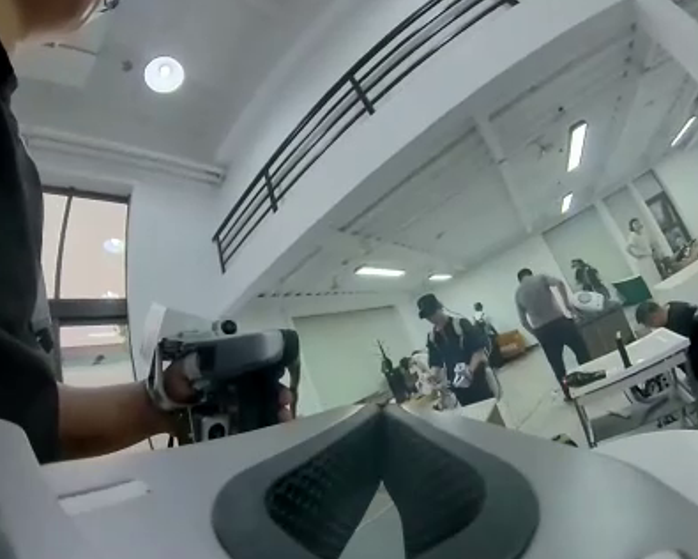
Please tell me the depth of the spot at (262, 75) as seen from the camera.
3157 millimeters

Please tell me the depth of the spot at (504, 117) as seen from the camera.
1982 millimeters

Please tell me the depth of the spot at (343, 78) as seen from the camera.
2269 millimeters

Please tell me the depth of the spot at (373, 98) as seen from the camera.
2082 millimeters

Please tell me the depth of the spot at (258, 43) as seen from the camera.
2781 millimeters

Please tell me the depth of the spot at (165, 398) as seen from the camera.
204 millimeters

